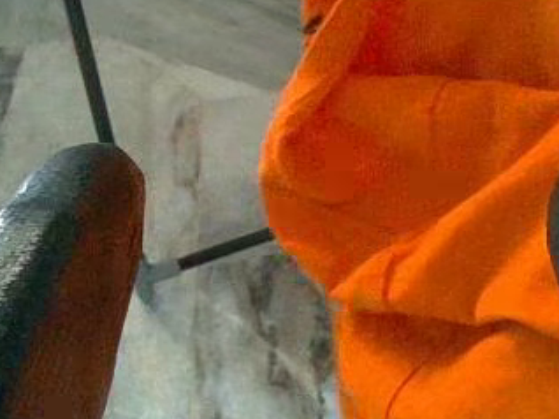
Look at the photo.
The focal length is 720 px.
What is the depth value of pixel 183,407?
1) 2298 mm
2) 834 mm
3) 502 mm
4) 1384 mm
2
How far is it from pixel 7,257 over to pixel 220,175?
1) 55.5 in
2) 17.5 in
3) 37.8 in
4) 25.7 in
3
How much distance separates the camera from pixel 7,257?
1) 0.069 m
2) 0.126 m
1
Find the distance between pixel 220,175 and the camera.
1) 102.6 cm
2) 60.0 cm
1
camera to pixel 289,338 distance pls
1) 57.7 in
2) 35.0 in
2
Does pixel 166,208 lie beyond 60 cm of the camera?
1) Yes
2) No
1
